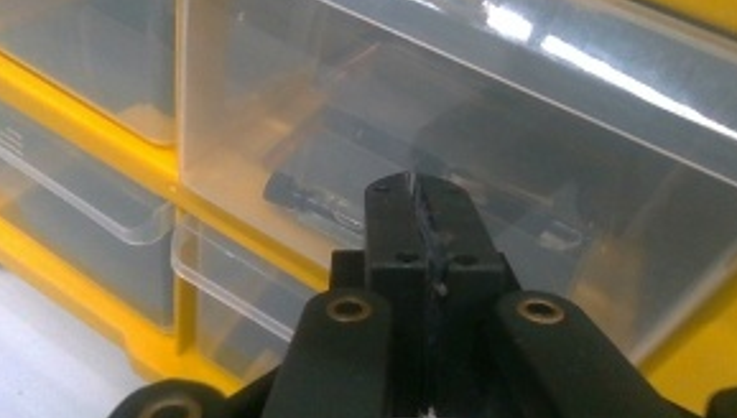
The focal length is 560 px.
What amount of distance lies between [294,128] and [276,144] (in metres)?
0.017

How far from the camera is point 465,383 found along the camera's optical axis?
0.272 feet

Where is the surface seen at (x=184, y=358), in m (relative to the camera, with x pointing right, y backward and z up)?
(-0.070, -0.210, -0.057)

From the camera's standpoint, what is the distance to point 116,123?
6.17 inches

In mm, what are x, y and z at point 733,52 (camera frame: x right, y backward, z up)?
(49, -75, 21)

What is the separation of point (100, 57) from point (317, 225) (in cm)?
7.7

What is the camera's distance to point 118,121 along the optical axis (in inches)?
6.12

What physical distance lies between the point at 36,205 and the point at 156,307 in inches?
2.48

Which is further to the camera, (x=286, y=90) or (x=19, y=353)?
(x=19, y=353)

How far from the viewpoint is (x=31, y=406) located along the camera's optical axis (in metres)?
0.210

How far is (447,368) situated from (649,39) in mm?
55

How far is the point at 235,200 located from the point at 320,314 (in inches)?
3.09

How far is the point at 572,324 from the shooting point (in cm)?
7.2

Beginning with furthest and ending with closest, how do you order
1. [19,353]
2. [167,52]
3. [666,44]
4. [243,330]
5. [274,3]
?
[19,353] > [243,330] > [167,52] > [274,3] > [666,44]

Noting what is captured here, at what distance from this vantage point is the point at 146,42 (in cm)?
13.4

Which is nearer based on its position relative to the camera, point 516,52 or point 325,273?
point 516,52

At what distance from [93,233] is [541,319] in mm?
175

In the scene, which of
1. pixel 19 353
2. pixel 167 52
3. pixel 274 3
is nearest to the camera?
pixel 274 3

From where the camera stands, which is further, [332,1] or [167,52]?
[167,52]

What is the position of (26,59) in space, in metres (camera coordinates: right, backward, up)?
(-0.103, -0.162, 0.045)

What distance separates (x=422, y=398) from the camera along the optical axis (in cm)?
8.5

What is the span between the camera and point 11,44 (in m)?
0.161

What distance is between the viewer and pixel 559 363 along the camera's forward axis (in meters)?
0.065
